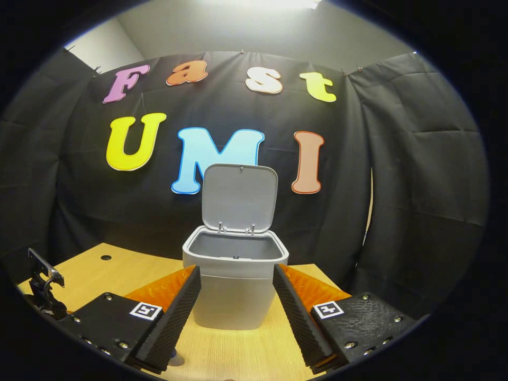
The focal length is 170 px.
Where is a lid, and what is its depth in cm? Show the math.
Location: (238, 186)
Edges: (202, 195), (275, 200)
Size in the image = √((275 - 202)² + (200 - 195)²) = 73 px
Actual size ≈ 18.9 cm
Distance = focal length × actual size / size in the image = 170 × 18.9 / 73 = 44.0 cm
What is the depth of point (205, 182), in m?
0.418
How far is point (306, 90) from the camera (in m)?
0.633
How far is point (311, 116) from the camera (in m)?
0.635
